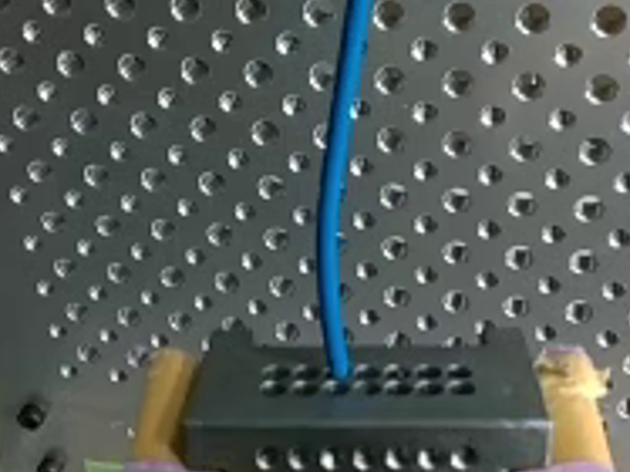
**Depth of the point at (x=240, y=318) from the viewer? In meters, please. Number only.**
0.362

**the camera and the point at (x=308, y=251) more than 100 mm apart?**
Yes.

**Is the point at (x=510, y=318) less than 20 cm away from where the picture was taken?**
No.

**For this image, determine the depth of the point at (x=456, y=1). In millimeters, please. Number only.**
278

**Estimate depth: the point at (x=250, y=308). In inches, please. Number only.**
14.2

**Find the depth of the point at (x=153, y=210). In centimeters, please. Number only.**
34.4

